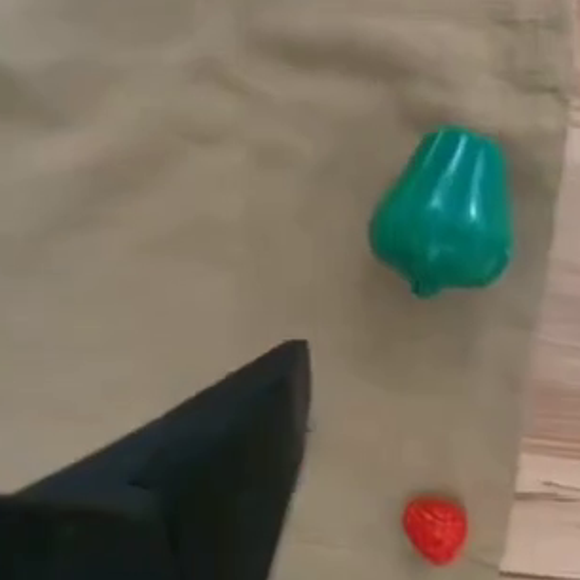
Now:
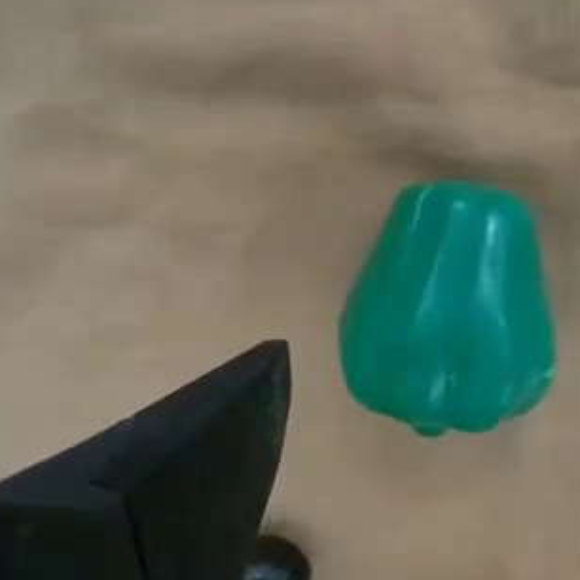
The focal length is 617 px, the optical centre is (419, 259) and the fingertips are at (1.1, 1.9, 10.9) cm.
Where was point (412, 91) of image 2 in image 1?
[439, 81]
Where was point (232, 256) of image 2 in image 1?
[300, 174]
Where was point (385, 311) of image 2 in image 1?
[403, 204]
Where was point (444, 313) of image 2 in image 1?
[443, 208]
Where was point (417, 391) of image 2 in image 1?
[419, 248]
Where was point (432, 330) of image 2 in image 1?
[433, 216]
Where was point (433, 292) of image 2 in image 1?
[437, 195]
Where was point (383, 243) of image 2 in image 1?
[407, 172]
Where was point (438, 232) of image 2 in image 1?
[446, 158]
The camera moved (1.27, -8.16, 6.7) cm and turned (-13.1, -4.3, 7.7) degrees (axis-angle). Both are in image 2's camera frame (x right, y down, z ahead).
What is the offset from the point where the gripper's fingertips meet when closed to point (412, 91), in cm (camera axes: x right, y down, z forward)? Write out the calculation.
Match in image 1: (439, 81)
Lens distortion: small
Without the rotation = (439, 81) rotated by (13.1, 4.3, -7.7) degrees = (453, -91)
Shift in y = -91 − 91 = -182 px
Pixels from centre = -91 − 259 = -350 px
Depth = (focal length × move down − pixels from centre × move ahead) ÷ shift = (617 × (-8.16) − (-350) × 6.7) ÷ (-182) = (-5034.72 − (-2345)) ÷ (-182) = -2689.72 ÷ (-182) = 14.8 cm
Right of the camera = (x − centre x) × depth ÷ focal length = (412 − 419) × 14.8 ÷ 617 = -0.2 cm
Down from the camera = (y − centre y) × depth ÷ focal length = (91 − 259) × 14.8 ÷ 617 = -4.0 cm
From the fingertips = (right, down, depth) − fingertips = (-0.2, -4.0, 14.8) − (1.1, 1.9, 10.9) = (-1.3, -5.9, 3.9) cm
Is that point where the fingertips would close? no
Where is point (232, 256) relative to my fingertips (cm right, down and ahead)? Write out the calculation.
Match in image 1: (300, 174)
Lens distortion: small
Without the rotation = (300, 174) rotated by (13.1, 4.3, -7.7) degrees = (322, 40)
Shift in y = 40 − 256 = -216 px
Pixels from centre = 40 − 259 = -219 px
Depth = (focal length × move down − pixels from centre × move ahead) ÷ shift = (617 × (-8.16) − (-219) × 6.7) ÷ (-216) = (-5034.72 − (-1467.3)) ÷ (-216) = -3567.42 ÷ (-216) = 16.5 cm
Right of the camera = (x − centre x) × depth ÷ focal length = (232 − 419) × 16.5 ÷ 617 = -5.0 cm
Down from the camera = (y − centre y) × depth ÷ focal length = (256 − 259) × 16.5 ÷ 617 = -0.1 cm
From the fingertips = (right, down, depth) − fingertips = (-5.0, -0.1, 16.5) − (1.1, 1.9, 10.9) = (-6.1, -2.0, 5.6) cm
Is that point where the fingertips would close? no
